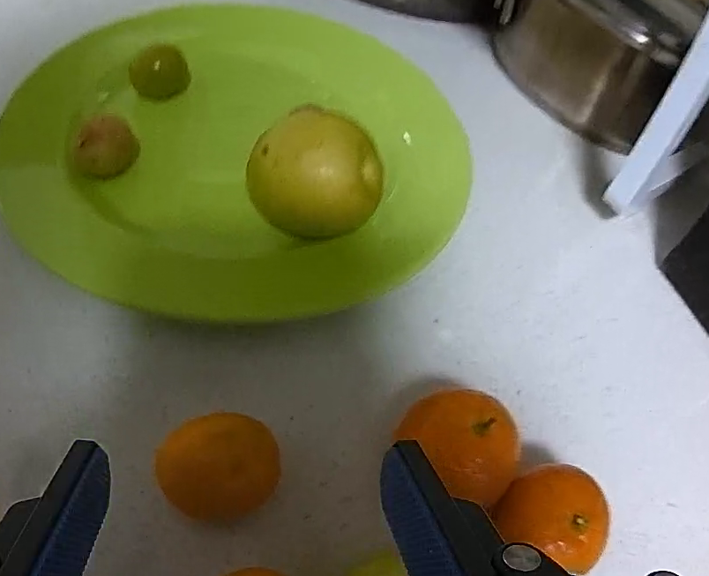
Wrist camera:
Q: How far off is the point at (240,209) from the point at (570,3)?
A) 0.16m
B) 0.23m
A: B) 0.23m
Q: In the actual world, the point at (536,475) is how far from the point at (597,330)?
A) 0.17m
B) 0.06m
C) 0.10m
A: C) 0.10m
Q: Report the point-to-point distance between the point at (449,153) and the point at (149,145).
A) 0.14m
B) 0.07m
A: A) 0.14m
